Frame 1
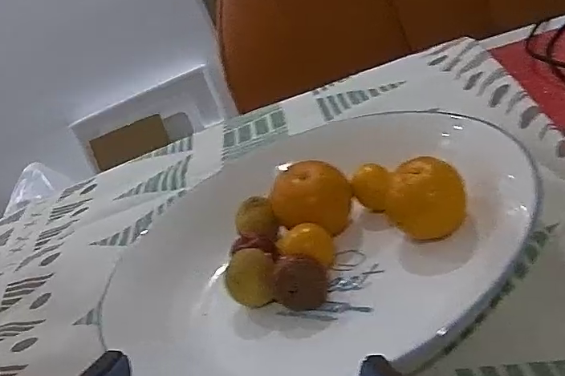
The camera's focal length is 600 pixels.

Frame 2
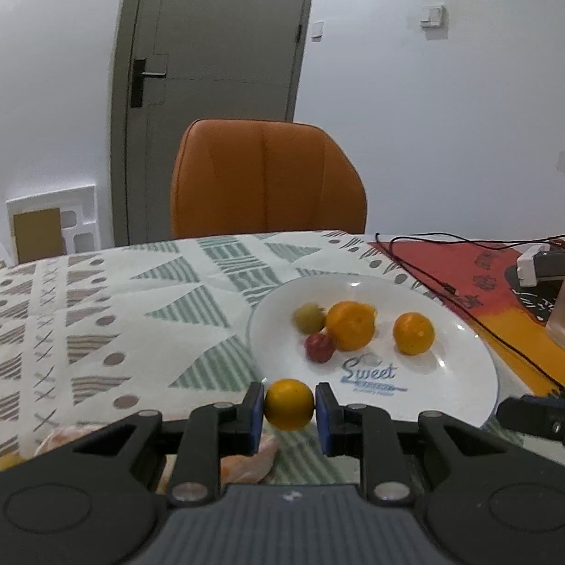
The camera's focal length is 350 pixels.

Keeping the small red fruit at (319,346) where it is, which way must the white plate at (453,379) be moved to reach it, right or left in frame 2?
left
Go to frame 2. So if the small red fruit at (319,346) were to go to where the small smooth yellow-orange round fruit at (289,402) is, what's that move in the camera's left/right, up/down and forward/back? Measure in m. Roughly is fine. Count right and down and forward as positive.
[-0.02, 0.01, -0.14]
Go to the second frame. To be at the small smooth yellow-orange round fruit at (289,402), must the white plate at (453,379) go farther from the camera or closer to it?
closer
